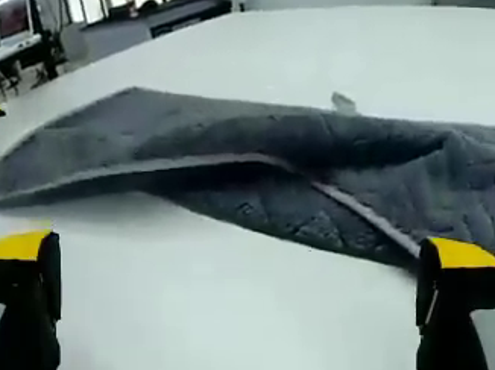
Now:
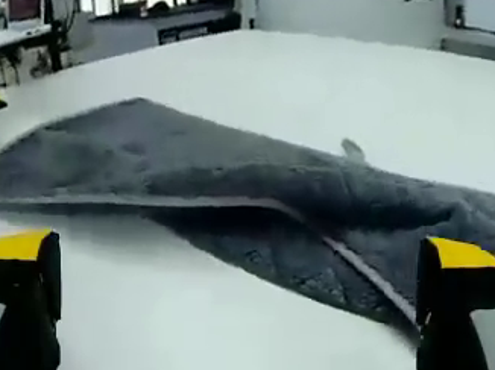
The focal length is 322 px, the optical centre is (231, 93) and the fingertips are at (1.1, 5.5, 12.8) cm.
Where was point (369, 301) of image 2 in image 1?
[367, 240]
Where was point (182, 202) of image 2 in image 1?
[169, 164]
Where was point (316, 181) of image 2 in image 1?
[298, 127]
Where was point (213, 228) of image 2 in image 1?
[204, 188]
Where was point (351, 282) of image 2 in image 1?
[347, 224]
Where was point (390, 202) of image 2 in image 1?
[377, 137]
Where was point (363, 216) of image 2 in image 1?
[350, 154]
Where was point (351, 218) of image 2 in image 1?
[337, 158]
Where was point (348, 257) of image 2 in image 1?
[341, 198]
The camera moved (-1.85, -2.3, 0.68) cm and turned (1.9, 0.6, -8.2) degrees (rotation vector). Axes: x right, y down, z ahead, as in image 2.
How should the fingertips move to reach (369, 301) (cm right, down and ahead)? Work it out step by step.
Same point in image 1: (367, 240)
Lens distortion: too large to triangulate
Estimated depth: about 14.7 cm
Right of the camera: about 8.1 cm
Down from the camera: about 12.1 cm
From the fingertips = (right, down, depth) - fingertips = (8.1, 12.1, 14.7) - (1.1, 5.5, 12.8) = (7.0, 6.6, 1.9) cm
Would closing now pinch that exact spot? no
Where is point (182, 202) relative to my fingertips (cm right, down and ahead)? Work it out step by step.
Same point in image 1: (169, 164)
Lens distortion: too large to triangulate
Estimated depth: about 20.0 cm
Right of the camera: about -3.1 cm
Down from the camera: about 7.1 cm
From the fingertips = (right, down, depth) - fingertips = (-3.1, 7.1, 20.0) - (1.1, 5.5, 12.8) = (-4.2, 1.6, 7.2) cm
Would closing now pinch that exact spot? no
